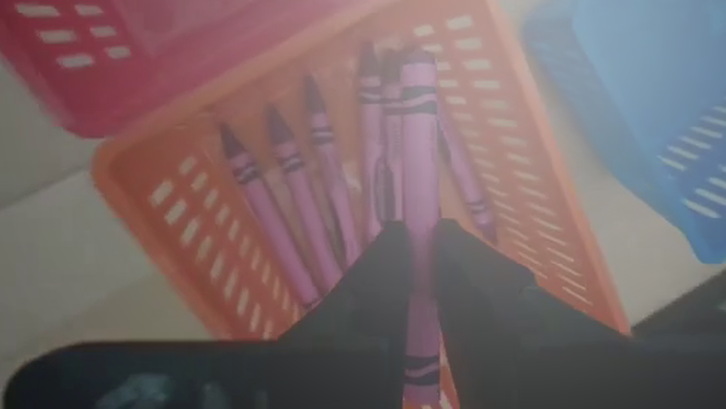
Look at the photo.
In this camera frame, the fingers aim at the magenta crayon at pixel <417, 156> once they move up.
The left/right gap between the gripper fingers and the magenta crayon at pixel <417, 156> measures 0.3 cm to the left.
